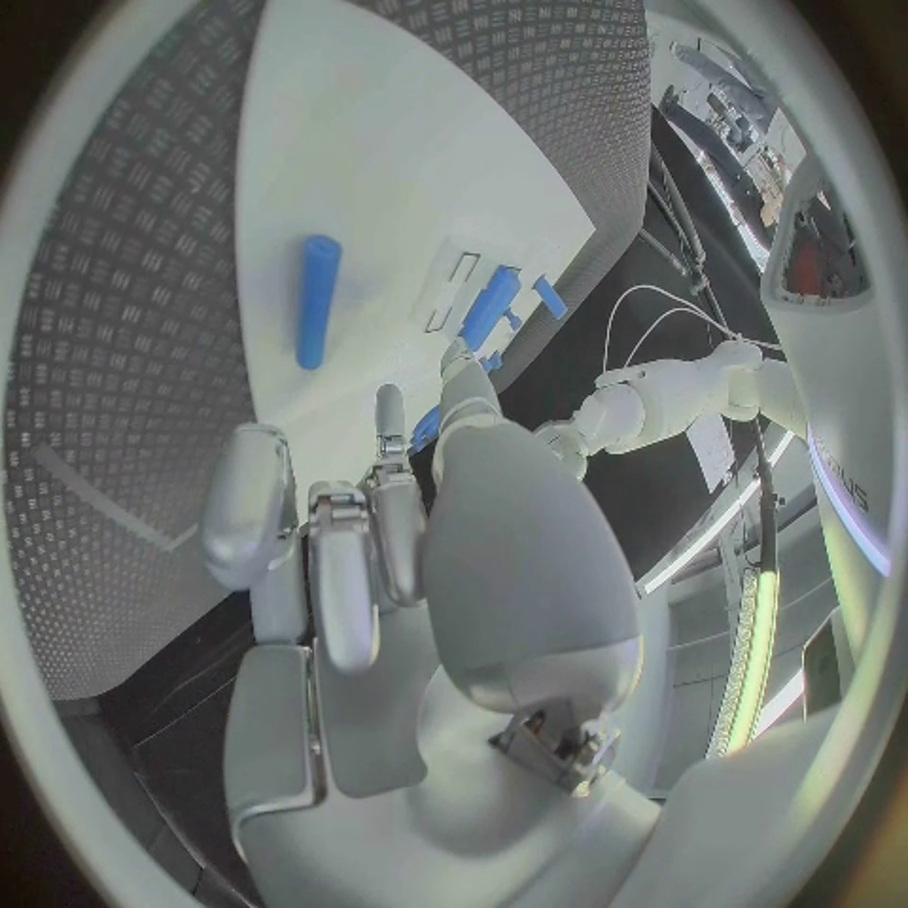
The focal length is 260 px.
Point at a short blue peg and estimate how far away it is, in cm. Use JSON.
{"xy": [316, 301], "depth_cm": 8.6}
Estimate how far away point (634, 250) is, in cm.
52.5
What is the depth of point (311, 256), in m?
0.073
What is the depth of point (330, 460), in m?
0.250
